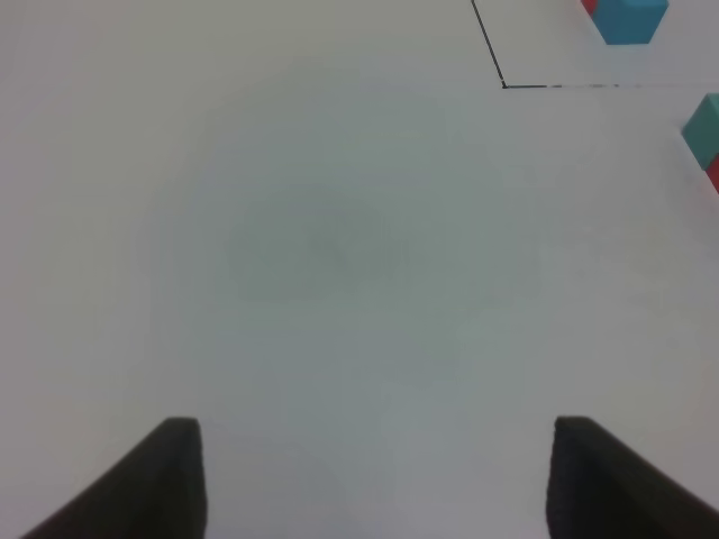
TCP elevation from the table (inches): 9.0
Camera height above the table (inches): 13.6
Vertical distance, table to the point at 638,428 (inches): 0.0
